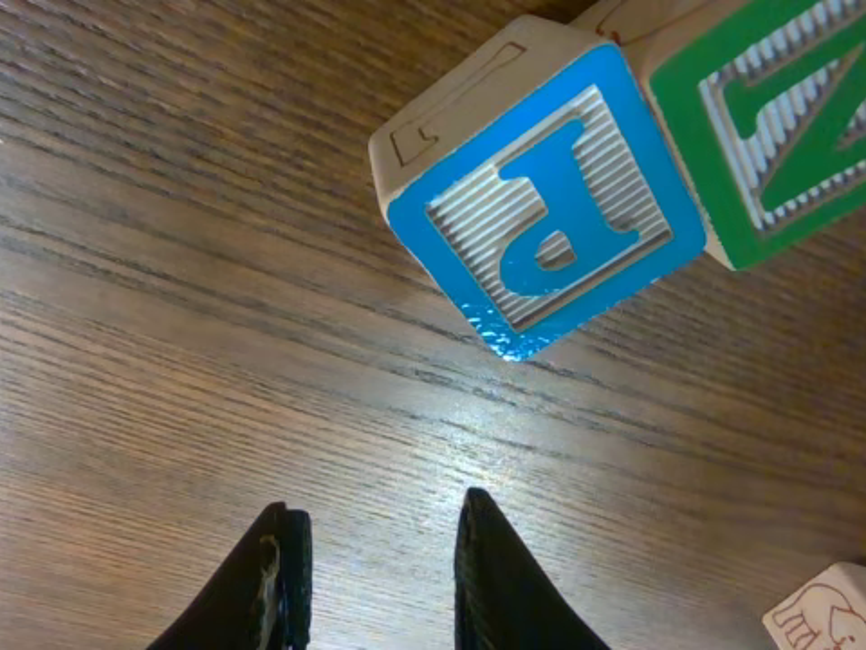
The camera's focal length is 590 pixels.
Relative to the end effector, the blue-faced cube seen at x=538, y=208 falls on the right.
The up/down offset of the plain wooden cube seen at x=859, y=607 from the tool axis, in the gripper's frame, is 5.6 cm down.
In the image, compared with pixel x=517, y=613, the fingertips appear higher.
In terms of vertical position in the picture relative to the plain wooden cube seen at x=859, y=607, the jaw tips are further up.
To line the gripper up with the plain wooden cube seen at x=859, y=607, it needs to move 12.6 cm to the right.
